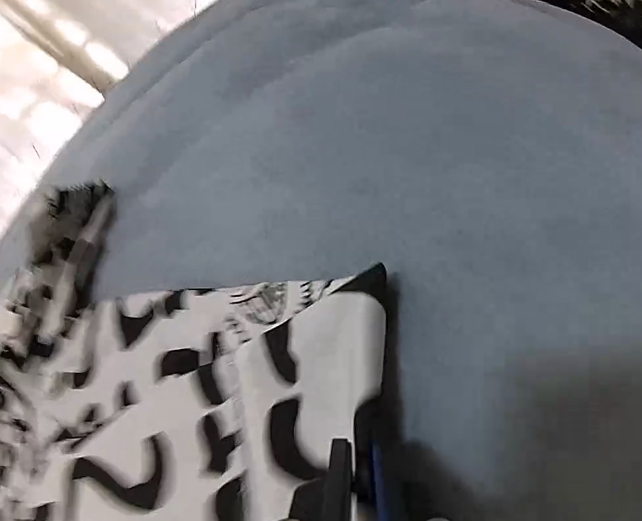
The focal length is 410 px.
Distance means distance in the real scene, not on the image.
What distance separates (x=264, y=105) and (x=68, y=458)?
31.3 centimetres

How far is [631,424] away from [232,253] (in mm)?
209

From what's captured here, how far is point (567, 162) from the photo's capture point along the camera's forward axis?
150 mm

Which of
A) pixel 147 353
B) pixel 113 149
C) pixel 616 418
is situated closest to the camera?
pixel 616 418

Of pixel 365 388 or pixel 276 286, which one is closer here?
pixel 365 388

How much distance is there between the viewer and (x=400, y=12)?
31.1 cm

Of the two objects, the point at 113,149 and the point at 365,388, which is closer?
the point at 365,388

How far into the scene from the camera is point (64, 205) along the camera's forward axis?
1.170 ft

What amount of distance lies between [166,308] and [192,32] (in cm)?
70.1

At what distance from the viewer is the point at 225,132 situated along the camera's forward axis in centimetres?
33.2

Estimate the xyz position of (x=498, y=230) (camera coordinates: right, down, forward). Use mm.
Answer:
(69, -14, 148)

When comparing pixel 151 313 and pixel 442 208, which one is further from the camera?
pixel 151 313

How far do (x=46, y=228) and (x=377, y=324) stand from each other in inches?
14.36

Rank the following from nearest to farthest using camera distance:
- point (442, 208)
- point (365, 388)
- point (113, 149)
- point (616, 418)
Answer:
point (616, 418) → point (365, 388) → point (442, 208) → point (113, 149)

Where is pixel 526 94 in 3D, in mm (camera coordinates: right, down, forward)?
(105, -95, 185)

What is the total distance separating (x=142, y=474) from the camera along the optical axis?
7.05 inches

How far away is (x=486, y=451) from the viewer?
107mm

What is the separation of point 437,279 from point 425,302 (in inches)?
0.43

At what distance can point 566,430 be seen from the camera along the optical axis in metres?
0.097

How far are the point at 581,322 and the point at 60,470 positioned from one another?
0.337 m

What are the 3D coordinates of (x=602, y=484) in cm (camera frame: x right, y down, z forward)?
(8.2, 6.1, 8.3)

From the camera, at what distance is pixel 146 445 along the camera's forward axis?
0.189m

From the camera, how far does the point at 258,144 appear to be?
286mm
